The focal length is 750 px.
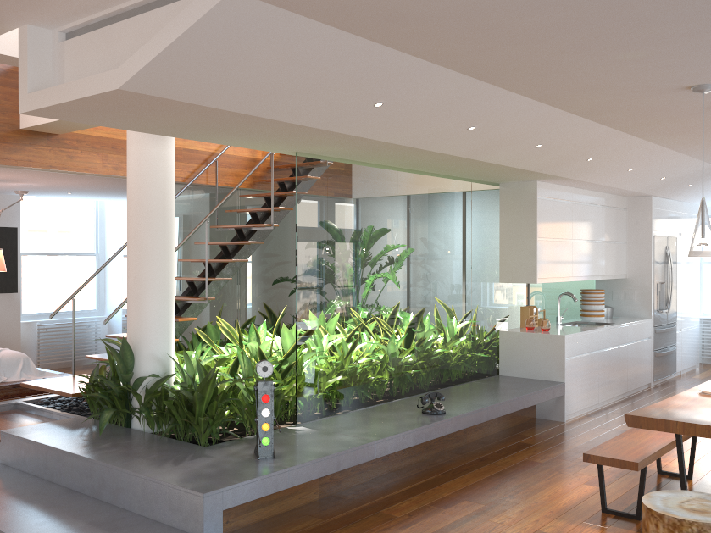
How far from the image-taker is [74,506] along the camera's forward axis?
4124mm

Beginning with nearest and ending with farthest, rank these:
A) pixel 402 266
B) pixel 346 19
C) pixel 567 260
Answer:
pixel 346 19 < pixel 402 266 < pixel 567 260

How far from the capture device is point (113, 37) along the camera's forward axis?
3.48 metres

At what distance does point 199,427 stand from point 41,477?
1.07 metres

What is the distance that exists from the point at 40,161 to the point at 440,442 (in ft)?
13.1

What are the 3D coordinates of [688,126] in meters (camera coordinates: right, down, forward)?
(2.52, -1.06, 5.78)

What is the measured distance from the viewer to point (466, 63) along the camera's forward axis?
385 cm

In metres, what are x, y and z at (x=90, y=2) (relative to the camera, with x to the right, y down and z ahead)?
(-1.22, -1.22, 3.42)

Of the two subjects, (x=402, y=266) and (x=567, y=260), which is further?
(x=567, y=260)

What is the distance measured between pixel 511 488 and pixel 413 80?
277cm

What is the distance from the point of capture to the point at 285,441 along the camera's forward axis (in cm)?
473

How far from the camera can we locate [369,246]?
5841 mm

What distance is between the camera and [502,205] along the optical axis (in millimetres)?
7442

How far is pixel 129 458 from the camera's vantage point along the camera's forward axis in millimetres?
4319

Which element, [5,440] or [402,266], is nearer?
[5,440]

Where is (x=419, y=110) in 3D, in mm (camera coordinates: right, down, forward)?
(373, -915, 4422)

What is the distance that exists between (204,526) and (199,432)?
967 mm

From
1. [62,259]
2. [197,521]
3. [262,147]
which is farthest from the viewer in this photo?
[62,259]

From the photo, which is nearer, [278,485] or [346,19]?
[346,19]

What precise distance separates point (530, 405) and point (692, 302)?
4.99m

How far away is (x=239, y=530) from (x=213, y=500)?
0.59m

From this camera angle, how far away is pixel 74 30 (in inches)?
148

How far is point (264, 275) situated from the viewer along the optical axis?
8.35 metres
